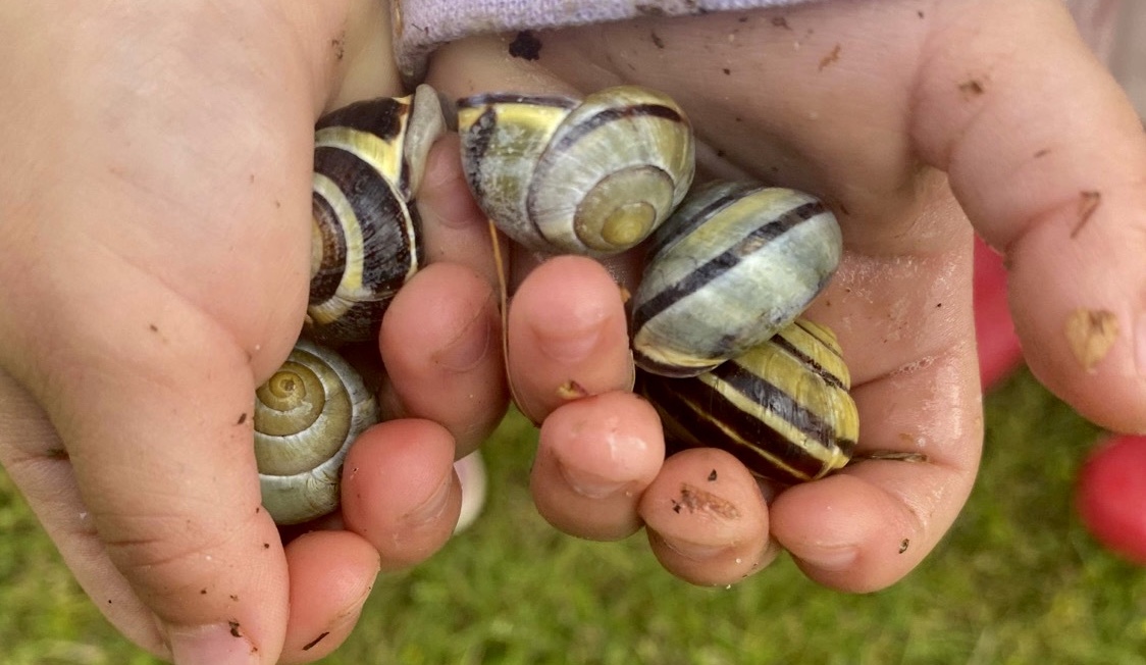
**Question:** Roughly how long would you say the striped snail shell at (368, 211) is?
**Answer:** Roughly 2.3 centimeters.

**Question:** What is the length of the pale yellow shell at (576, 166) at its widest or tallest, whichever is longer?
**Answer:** Roughly 2.0 centimeters.

